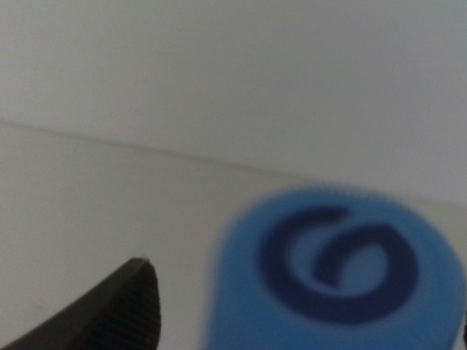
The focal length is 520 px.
(1) How much further along its pointing direction must the tool tip go to reach the level of the blue cap at 341,275?
A) 5.6 inches
B) 11.6 inches
Solution: A
(2) Is the blue cap at 341,275 sitting left or right of the fingertips?
A) right
B) left
Solution: A
